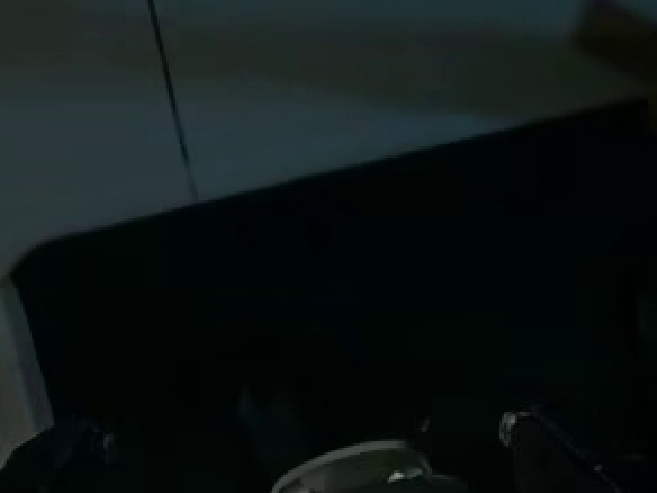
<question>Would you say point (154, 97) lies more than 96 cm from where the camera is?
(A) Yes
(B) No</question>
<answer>B</answer>
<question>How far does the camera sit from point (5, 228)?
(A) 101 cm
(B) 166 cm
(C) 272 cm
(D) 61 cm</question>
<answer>D</answer>
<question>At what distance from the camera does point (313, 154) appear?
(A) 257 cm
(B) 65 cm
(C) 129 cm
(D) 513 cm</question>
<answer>B</answer>
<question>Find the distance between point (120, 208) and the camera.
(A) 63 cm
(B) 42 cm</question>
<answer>A</answer>
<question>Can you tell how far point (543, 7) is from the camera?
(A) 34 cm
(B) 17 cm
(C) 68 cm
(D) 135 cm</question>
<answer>C</answer>
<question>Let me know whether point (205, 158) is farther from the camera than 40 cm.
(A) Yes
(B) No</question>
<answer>A</answer>
